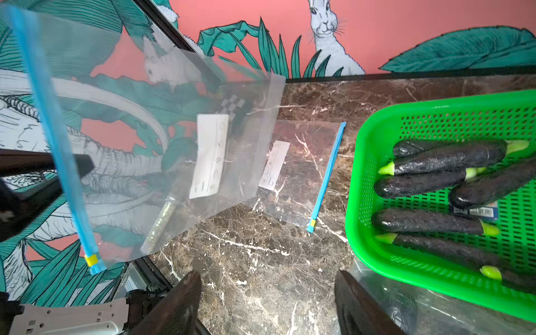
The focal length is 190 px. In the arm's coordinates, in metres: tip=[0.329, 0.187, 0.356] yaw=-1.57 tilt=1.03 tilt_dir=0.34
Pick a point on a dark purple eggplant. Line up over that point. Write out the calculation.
Dark purple eggplant: pixel (406, 185)
Going straight down, the gripper lands at: (353, 278)
Error right in the image ≈ 0.120 m
Error up in the image ≈ 0.136 m
Image right, in the arm's axes = (cos(yaw), sin(yaw)) = (cos(-1.57), sin(-1.57)) = (0.001, -1.000)
Image up, in the arm's axes = (-sin(yaw), cos(yaw)) = (1.000, 0.001)
Move = error right × image right + error up × image up = 0.120 × (0.001, -1.000) + 0.136 × (1.000, 0.001) = (0.136, -0.120) m
Goal = tip + move = (0.329, 0.187) + (0.136, -0.120) = (0.465, 0.067) m
Distance to move = √(0.136² + (-0.120)²) = 0.181 m
Lined up before the move (within 0.02 m)? 0.181 ≥ 0.02, so no
